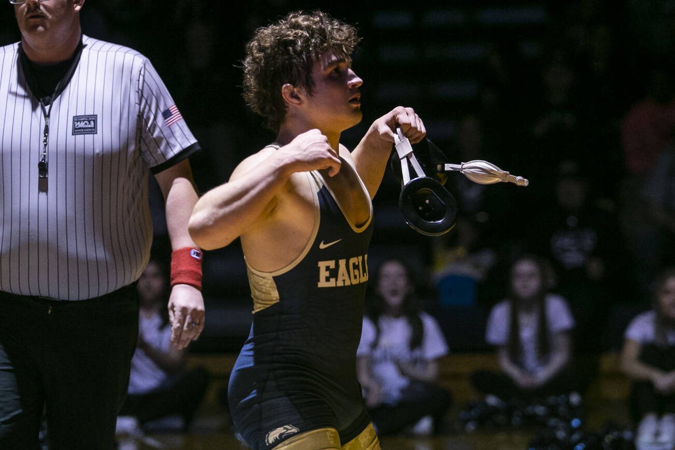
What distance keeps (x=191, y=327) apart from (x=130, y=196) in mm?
550

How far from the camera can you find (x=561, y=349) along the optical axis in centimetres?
1155

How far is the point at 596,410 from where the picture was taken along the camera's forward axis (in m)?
12.2

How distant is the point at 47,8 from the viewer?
498 centimetres

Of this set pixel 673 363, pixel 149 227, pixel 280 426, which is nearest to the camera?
pixel 280 426

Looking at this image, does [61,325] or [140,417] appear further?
[140,417]

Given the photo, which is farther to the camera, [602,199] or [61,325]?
[602,199]

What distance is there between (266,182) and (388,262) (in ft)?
23.9

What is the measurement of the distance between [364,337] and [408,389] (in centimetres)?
43

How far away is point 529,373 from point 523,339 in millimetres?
226

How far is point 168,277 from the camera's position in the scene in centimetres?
1216

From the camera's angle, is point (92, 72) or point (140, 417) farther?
point (140, 417)

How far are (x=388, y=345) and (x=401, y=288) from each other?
370mm

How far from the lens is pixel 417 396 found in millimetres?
11047

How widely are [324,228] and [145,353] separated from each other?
7122mm

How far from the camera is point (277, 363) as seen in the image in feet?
15.0

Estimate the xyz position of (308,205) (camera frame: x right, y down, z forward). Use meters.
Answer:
(-0.07, -0.05, 4.59)

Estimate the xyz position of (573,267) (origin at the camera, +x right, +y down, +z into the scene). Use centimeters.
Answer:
(167, 30, 1258)

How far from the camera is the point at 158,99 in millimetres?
5254

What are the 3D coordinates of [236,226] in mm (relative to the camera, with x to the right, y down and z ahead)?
(-244, 4, 4289)

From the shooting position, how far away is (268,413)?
4.43 m

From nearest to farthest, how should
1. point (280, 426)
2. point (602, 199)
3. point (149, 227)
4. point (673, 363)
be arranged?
point (280, 426) → point (149, 227) → point (673, 363) → point (602, 199)

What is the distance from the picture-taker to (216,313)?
1341cm
